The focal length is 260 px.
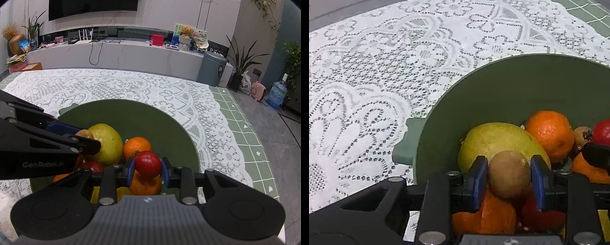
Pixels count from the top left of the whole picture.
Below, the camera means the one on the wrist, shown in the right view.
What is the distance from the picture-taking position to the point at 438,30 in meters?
0.38

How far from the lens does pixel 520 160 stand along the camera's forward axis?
14.8 centimetres

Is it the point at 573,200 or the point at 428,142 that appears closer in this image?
the point at 573,200

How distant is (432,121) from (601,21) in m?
0.39

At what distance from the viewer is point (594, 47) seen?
1.134 ft

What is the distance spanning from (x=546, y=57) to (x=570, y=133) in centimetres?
6.7

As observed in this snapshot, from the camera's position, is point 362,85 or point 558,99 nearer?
point 558,99

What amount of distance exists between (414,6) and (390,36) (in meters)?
0.10

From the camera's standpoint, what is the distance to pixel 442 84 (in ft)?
1.00

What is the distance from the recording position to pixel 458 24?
386 millimetres

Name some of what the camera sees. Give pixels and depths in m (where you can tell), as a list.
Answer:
- green bowl [545, 82]: 0.216 m
- orange [550, 135]: 0.204 m
- yellow-green mango [499, 142]: 0.179 m
- brown kiwi [509, 173]: 0.146 m
- white lace tablecloth [368, 60]

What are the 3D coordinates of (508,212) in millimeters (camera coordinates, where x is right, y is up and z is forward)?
(28, -55, 153)

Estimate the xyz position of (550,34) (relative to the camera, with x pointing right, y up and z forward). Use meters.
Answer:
(0.135, 0.133, 0.366)

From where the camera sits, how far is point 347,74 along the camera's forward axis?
32.4 centimetres

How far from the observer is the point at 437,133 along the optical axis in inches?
6.88

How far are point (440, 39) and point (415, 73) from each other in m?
0.07

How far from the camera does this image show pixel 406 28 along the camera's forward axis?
0.38m

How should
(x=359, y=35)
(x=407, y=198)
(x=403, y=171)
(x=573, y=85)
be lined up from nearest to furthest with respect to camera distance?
1. (x=407, y=198)
2. (x=573, y=85)
3. (x=403, y=171)
4. (x=359, y=35)
